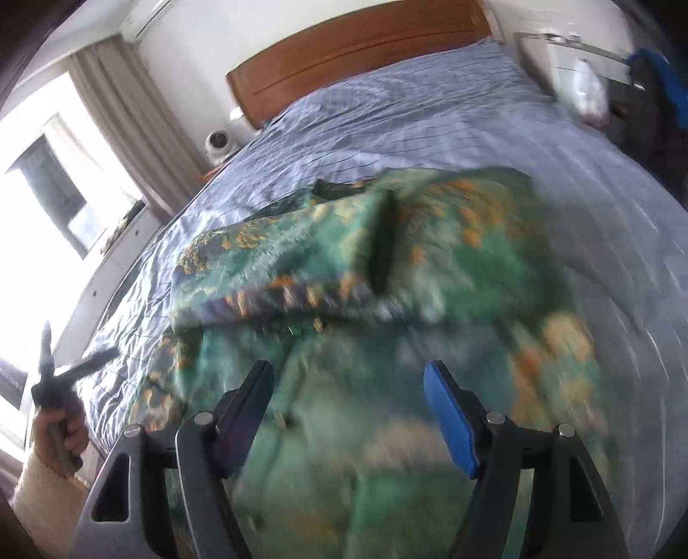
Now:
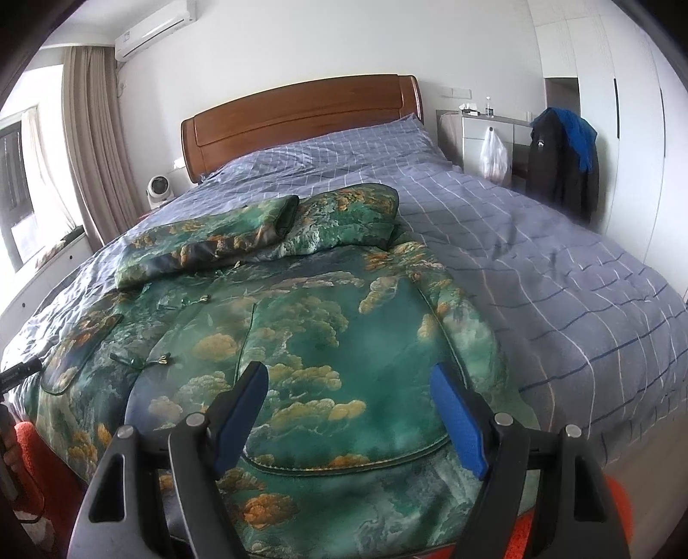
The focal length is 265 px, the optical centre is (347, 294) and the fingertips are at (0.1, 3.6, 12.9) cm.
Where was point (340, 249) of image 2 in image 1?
[474, 335]
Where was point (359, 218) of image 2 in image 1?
[505, 277]
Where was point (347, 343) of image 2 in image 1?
out of view
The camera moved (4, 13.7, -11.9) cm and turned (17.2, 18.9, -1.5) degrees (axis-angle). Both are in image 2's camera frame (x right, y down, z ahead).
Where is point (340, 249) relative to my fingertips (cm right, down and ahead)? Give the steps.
Same point in image 1: (474, 335)
Lens distortion: small
Without the rotation = (474, 335) rotated by (-17.2, -18.9, 1.5) degrees = (382, 417)
Parallax in y = 417 - 249 = 168 px
Pixels from centre = 417 - 294 = 123 px
Depth = (focal length * move down - pixels from centre * move ahead) / parallax = (265 * 13.7 - 123 * (-11.9)) / 168 = (3630.5 - (-1463.7)) / 168 = 5094.2 / 168 = 30.3 cm
Right of the camera ≈ -0.8 cm
Down from the camera ≈ -5.3 cm
Offset = (right, down, depth) - fingertips = (-0.8, -5.3, 30.3) - (0.1, 3.6, 12.9) = (-0.9, -8.9, 17.4) cm
Would the fingertips close on that exact spot? no
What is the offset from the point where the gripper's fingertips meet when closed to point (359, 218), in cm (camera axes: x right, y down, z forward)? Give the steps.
Same point in image 1: (505, 277)
Lens distortion: large, but it has little effect on this depth
Without the rotation = (505, 277) rotated by (-17.2, -18.9, 1.5) degrees = (404, 358)
Parallax in y = 358 - 218 = 140 px
Pixels from centre = 358 - 294 = 64 px
Depth = (focal length * move down - pixels from centre * move ahead) / parallax = (265 * 13.7 - 64 * (-11.9)) / 140 = (3630.5 - (-761.6)) / 140 = 4392.1 / 140 = 31.4 cm
Right of the camera ≈ 1.5 cm
Down from the camera ≈ -9.3 cm
Offset = (right, down, depth) - fingertips = (1.5, -9.3, 31.4) - (0.1, 3.6, 12.9) = (1.4, -12.9, 18.5) cm
Would the fingertips close on that exact spot? no
